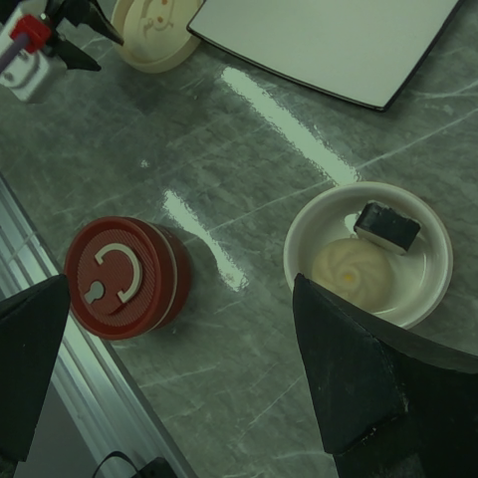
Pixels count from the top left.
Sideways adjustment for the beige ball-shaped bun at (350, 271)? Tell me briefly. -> 121mm right to line up with the beige ball-shaped bun at (350, 271).
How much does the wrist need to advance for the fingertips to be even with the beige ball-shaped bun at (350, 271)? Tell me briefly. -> Approx. 86mm.
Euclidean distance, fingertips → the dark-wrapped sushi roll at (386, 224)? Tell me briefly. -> The gap is 193mm.
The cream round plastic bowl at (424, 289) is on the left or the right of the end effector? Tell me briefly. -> right
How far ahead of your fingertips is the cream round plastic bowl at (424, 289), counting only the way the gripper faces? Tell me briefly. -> Looks like 71mm.
